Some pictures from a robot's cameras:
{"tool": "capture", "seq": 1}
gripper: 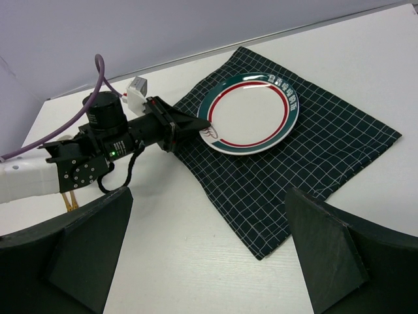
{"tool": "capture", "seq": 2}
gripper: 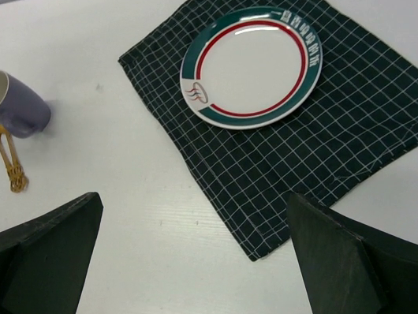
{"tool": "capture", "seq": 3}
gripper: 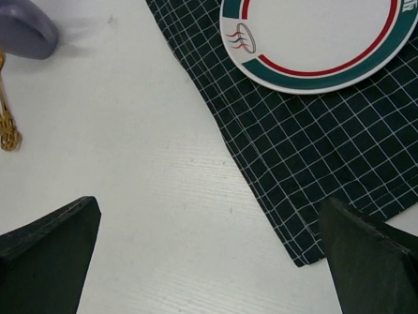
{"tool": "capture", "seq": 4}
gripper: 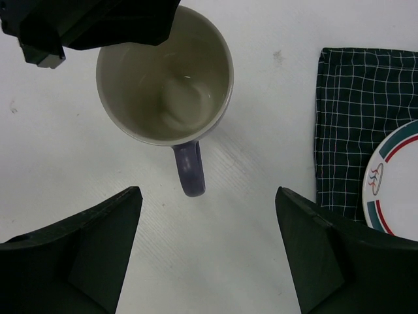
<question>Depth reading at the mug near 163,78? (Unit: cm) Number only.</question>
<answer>19.5</answer>
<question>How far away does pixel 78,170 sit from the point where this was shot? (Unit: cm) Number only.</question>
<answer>32.9</answer>
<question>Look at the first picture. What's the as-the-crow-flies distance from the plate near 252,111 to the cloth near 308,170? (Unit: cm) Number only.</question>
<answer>16.7</answer>
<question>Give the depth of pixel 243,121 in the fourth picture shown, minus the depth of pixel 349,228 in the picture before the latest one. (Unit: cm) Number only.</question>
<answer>21.9</answer>
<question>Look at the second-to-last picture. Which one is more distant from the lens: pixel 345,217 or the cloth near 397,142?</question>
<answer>cloth near 397,142</answer>
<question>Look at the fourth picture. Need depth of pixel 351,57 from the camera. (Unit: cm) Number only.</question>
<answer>33.6</answer>
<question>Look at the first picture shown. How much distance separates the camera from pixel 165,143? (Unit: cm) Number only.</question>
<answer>49.3</answer>
